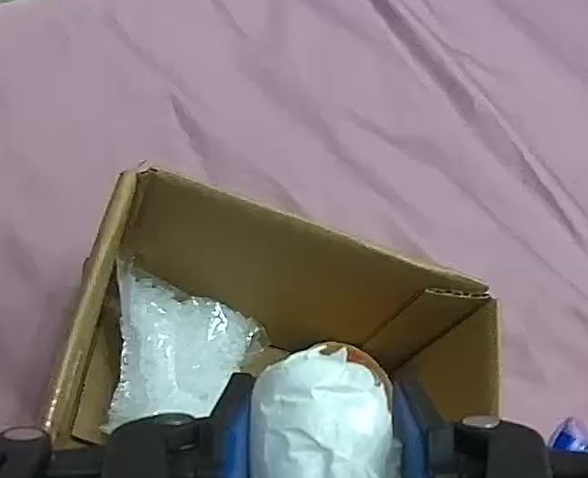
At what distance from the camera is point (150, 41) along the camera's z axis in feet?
1.26

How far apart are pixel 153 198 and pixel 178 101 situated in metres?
0.14

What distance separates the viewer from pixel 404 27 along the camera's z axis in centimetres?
48.4

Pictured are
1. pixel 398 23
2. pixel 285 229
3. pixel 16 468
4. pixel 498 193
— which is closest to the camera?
pixel 16 468

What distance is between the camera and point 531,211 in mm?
443

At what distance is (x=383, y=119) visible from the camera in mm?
431

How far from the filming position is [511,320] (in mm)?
385

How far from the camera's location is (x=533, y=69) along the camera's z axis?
53.0cm

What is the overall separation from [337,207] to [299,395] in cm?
25.1

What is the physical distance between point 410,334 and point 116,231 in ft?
0.45

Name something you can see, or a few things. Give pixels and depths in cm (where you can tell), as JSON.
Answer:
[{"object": "pink bedsheet", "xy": [336, 95], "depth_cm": 42.4}, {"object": "cardboard box", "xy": [451, 342], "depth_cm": 28.3}, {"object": "crinkled clear plastic bag", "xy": [176, 342]}]

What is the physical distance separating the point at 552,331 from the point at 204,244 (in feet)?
0.78

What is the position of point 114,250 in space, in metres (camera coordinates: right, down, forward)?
(-0.066, 0.004, 0.246)

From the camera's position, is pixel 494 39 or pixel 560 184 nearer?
pixel 560 184

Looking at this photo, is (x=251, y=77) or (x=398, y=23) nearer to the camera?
(x=251, y=77)

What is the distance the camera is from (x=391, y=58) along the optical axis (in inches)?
18.32

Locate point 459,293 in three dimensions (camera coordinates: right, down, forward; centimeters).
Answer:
(6.7, 2.2, 27.1)

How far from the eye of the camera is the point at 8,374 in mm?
272
